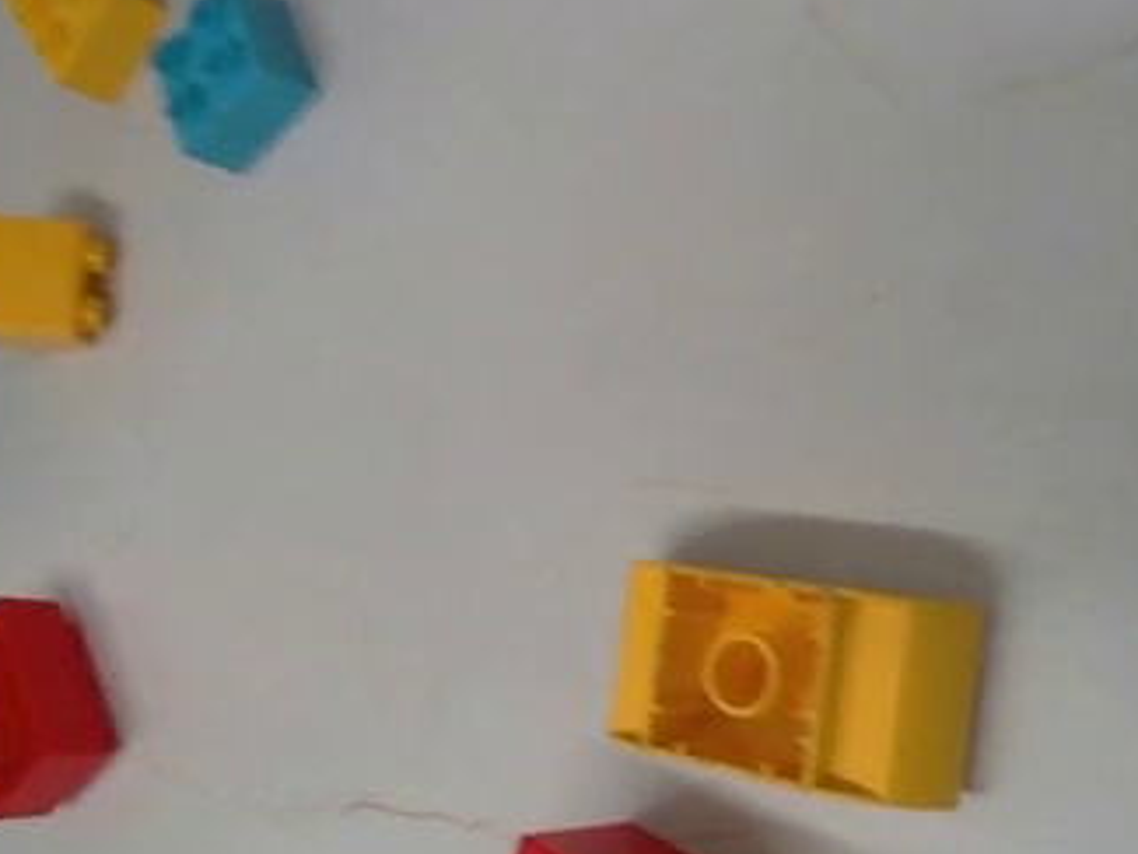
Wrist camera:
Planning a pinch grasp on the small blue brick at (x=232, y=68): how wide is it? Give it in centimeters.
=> 4.0
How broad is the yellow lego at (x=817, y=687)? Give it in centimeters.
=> 3.1
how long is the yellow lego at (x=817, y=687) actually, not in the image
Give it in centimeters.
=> 5.7
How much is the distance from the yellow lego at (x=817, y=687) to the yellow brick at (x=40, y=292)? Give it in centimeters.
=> 24.9
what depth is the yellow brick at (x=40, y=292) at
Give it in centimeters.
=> 36.3
